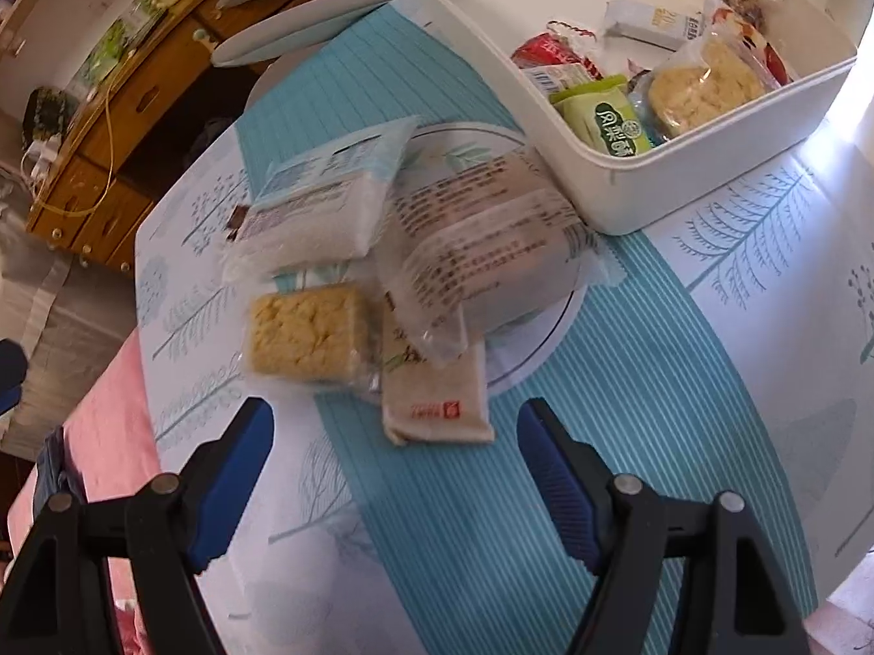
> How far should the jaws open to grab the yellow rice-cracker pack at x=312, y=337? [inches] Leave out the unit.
2.4
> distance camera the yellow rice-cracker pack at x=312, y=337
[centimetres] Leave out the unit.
23.6
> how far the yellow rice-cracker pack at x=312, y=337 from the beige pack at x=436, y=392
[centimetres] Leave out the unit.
8.1
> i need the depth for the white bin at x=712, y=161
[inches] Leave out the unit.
5.5
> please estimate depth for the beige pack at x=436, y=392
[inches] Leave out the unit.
8.2
